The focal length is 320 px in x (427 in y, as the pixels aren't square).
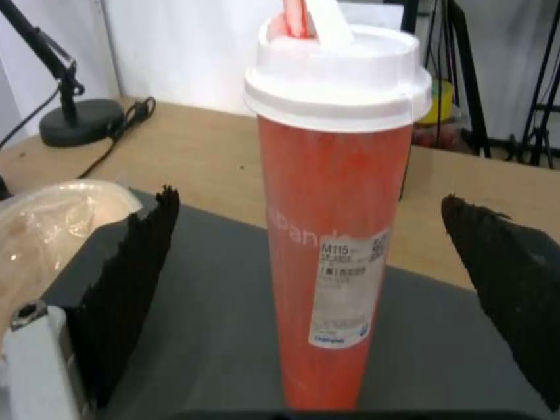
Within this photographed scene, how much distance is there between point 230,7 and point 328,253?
1.847 ft

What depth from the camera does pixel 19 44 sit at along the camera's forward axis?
861 mm

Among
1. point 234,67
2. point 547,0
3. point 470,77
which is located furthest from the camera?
point 547,0

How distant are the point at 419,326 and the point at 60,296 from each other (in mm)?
277

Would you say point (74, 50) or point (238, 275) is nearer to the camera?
point (238, 275)

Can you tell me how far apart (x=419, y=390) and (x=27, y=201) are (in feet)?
1.19

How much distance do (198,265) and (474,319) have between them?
0.27 m

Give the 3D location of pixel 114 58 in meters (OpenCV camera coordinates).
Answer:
(-0.412, -0.282, 0.787)

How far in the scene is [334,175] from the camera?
0.443ft

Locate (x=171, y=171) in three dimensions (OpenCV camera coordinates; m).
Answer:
(-0.168, -0.045, 0.497)

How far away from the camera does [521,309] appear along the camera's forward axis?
87 mm

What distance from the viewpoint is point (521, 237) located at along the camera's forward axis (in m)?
0.09

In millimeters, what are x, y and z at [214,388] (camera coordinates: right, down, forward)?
(-50, 102, 245)

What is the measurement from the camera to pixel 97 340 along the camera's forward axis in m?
0.07

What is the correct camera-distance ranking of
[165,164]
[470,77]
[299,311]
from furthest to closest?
1. [470,77]
2. [165,164]
3. [299,311]

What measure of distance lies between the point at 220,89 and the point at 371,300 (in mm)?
586

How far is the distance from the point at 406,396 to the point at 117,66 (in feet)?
2.75

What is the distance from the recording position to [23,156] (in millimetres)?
551

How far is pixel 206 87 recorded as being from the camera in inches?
27.42

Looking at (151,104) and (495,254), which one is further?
(151,104)

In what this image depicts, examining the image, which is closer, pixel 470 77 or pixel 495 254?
pixel 495 254

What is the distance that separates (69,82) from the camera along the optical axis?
0.59 m

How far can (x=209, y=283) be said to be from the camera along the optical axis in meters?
0.32
